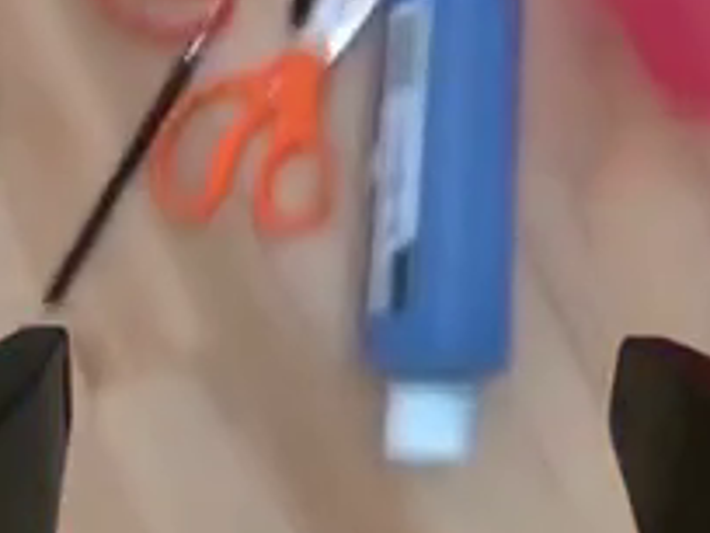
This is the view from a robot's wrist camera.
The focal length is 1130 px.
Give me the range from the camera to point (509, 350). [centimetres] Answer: About 36.8 cm from the camera.
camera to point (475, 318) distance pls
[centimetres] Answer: Roughly 35.9 cm.
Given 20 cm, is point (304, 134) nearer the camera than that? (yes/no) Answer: no
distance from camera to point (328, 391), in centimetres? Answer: It's 39.9 cm away.
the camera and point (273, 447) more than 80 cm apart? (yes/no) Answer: no
